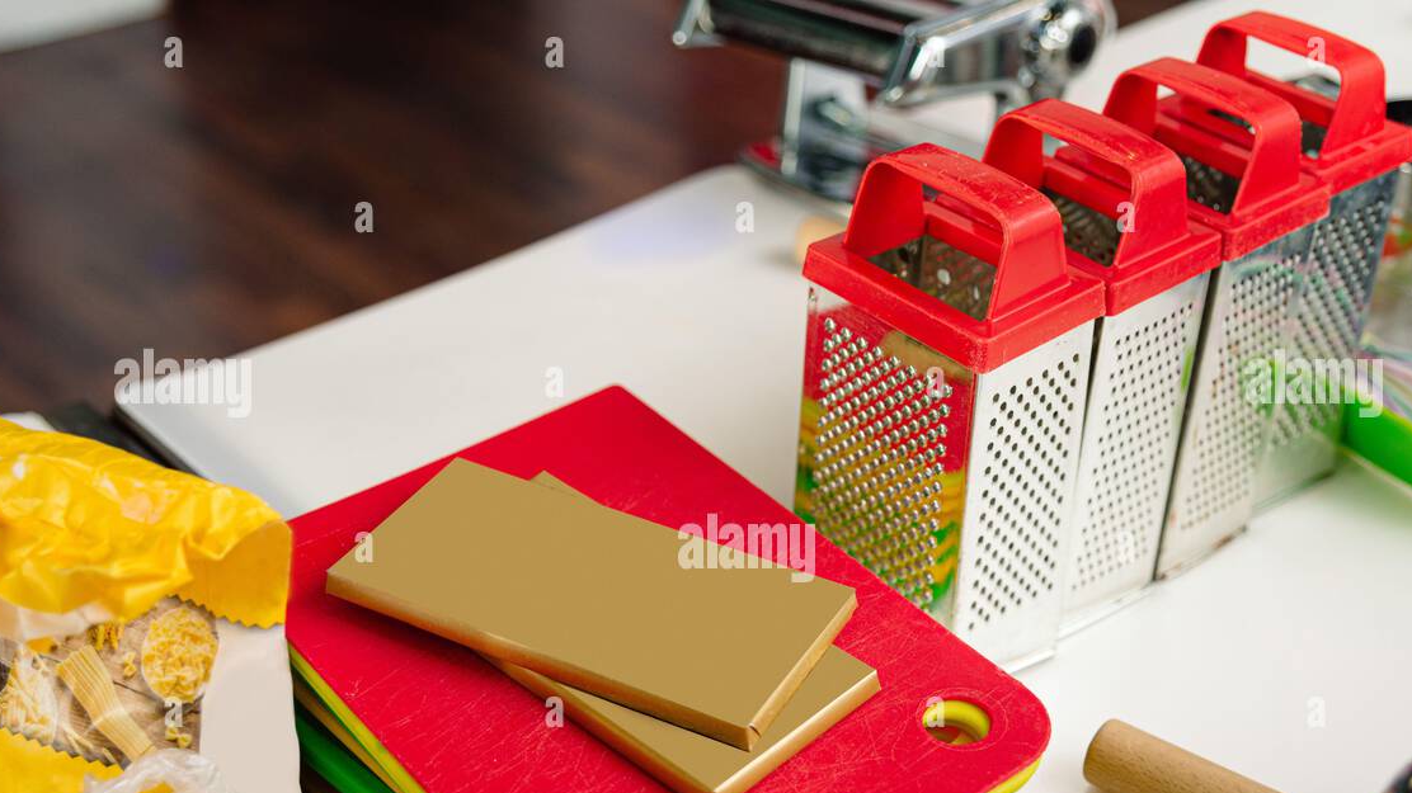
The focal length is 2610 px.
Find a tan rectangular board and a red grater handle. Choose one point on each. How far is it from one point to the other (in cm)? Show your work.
Tan rectangular board: pixel (596, 599), depth ≈ 101.1 cm
Red grater handle: pixel (977, 198), depth ≈ 102.5 cm
Difference across the image ≈ 21.7 cm
Depth difference = 102.5 - 101.1 = 1.4 cm
Total distance = √(difference across the image² + depth difference²) = √(21.7² + 1.4²) = 21.7 cm
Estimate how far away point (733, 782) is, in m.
0.949
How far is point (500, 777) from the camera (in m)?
0.967
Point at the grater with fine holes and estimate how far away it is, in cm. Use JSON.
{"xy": [1128, 334], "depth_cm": 108.8}
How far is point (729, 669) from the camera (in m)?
0.977
